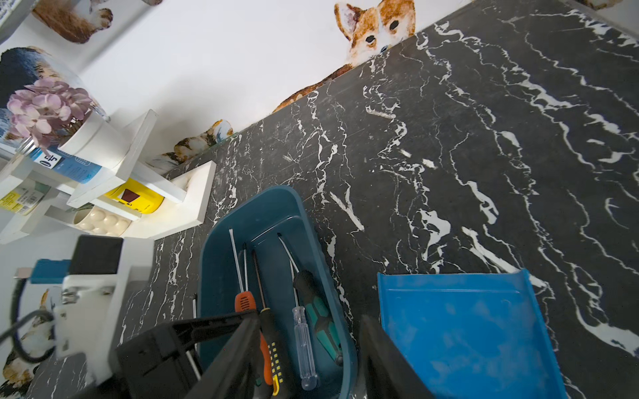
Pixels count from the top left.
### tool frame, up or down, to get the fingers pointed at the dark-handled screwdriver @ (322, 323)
down

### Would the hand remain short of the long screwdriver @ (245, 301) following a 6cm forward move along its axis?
yes

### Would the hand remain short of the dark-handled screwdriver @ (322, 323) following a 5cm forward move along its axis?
yes

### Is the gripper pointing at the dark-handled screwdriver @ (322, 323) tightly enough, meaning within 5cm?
no

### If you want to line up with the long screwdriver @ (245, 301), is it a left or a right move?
left

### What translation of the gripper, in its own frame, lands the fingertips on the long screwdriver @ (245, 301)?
7.6cm left, then 12.1cm down, then 11.9cm forward

